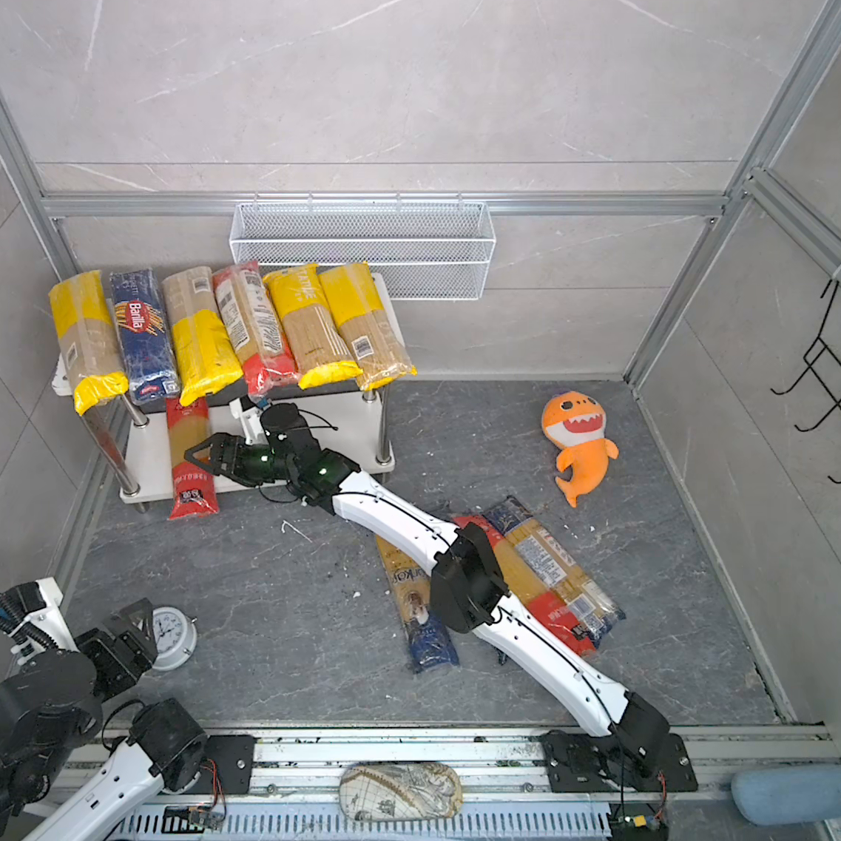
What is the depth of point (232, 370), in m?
0.721
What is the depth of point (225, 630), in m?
0.872
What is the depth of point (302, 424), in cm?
77.7
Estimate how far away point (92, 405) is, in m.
0.694
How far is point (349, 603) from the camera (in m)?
0.904
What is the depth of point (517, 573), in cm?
90.4
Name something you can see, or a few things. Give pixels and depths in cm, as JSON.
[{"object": "tan yellow pasta bag", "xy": [206, 358], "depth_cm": 72.9}, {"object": "blue Barilla spaghetti box", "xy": [150, 363], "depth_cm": 70.9}, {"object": "yellow spaghetti bag with barcode", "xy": [376, 349], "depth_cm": 73.9}, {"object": "yellow wholewheat spaghetti bag", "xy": [313, 332], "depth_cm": 76.2}]
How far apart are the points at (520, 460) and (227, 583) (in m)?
0.612
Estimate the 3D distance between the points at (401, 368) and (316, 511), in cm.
40.5
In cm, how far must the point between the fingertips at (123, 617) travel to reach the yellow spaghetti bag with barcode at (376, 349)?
45.9
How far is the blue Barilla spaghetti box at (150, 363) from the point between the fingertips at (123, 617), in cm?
31.6
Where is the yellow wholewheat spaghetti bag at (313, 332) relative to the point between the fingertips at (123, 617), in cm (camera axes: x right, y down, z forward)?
21.3, -35.6, 13.1
